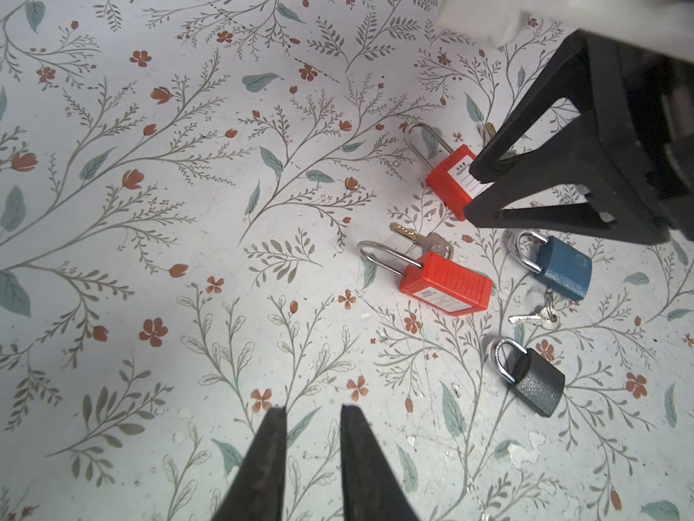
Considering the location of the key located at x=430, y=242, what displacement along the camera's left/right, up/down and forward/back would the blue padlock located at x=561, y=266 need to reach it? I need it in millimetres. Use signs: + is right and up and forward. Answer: [-100, 17, 6]
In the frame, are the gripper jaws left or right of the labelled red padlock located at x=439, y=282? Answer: left
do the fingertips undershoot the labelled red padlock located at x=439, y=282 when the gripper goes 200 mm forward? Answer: no
